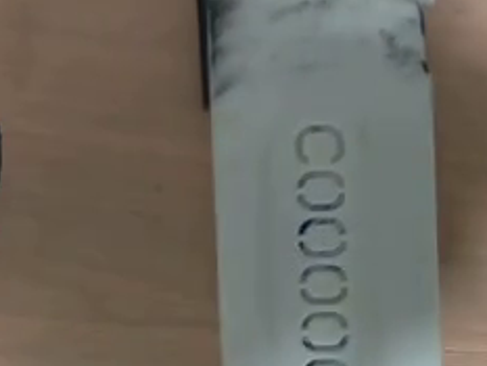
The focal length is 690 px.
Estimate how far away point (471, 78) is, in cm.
15.1
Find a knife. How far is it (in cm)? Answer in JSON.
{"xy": [348, 302], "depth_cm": 13.5}
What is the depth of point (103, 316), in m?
0.144
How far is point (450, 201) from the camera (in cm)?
14.8
